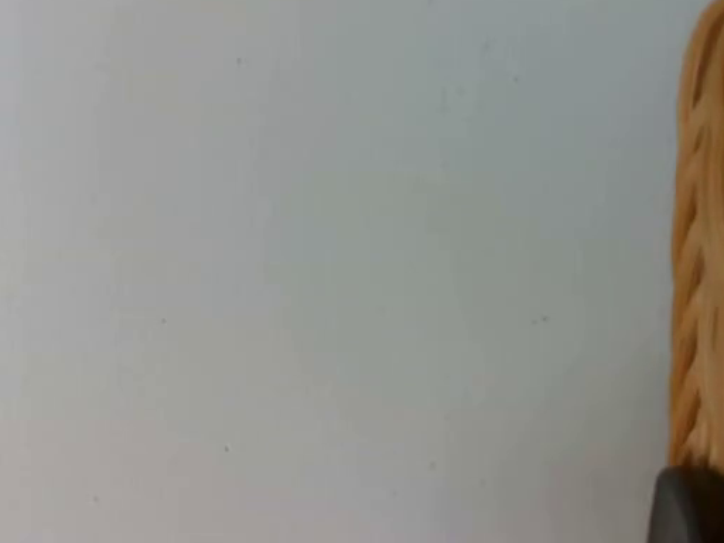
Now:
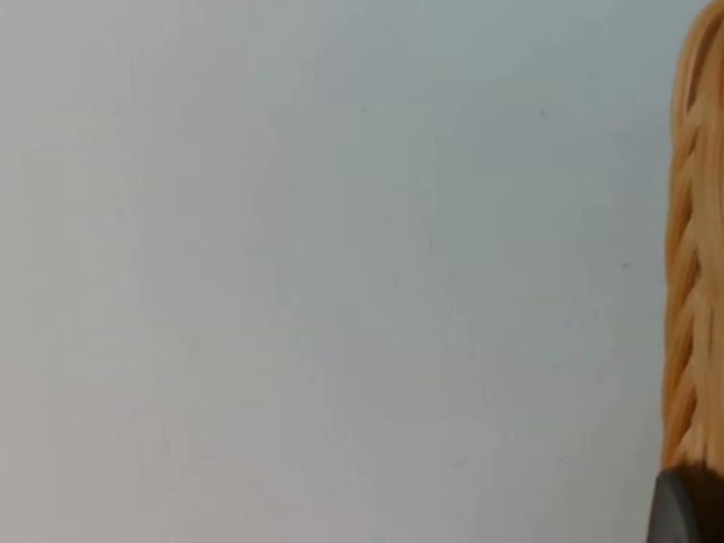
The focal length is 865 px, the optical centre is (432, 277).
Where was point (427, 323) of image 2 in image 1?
[465, 149]
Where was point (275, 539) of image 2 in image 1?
[293, 429]
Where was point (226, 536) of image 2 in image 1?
[232, 429]
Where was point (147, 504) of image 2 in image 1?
[127, 397]
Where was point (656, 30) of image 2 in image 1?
out of view
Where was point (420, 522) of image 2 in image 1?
[472, 396]
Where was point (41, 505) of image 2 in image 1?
out of view
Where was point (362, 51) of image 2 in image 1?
out of view
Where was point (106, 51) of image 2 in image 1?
out of view
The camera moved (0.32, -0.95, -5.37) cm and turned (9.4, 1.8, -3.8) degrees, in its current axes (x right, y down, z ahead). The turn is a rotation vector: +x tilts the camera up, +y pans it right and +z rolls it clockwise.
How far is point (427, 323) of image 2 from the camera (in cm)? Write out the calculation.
Match in image 1: (465, 149)
Lens distortion: small
With the camera's turn undone = (465, 149) rotated by (-9.4, -1.8, 3.8) degrees = (441, 293)
Shift in y = 293 - 323 = -30 px
Pixels from centre = 293 - 277 = 16 px
Depth = (focal length * move down - pixels from centre * move ahead) / shift = (865 * (-0.95) - 16 * (-5.37)) / (-30) = (-821.75 - (-85.92)) / (-30) = -735.83 / (-30) = 24.5 cm
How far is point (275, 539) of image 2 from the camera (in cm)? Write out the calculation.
Match in image 1: (293, 429)
Lens distortion: small
With the camera's turn undone = (293, 429) rotated by (-9.4, -1.8, 3.8) degrees = (243, 571)
Shift in x = 243 - 275 = -32 px
Pixels from centre = 243 - 432 = -189 px
Depth = (focal length * move right - pixels from centre * move ahead) / shift = (865 * 0.32 - (-189) * (-5.37)) / (-32) = (276.8 - 1014.93) / (-32) = -738.13 / (-32) = 23.1 cm
